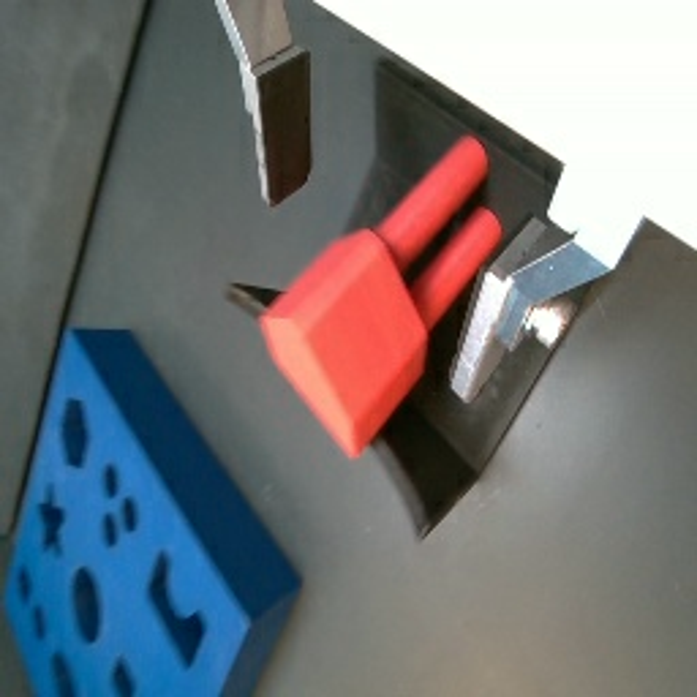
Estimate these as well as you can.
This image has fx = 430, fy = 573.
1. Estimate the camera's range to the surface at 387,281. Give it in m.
Around 0.154 metres.
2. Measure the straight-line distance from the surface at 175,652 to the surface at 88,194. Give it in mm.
Around 306 millimetres.
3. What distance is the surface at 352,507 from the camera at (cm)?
Around 25.2 centimetres.
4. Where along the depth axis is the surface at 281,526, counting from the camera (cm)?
Around 28.0 centimetres.
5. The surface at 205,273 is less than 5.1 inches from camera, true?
No.
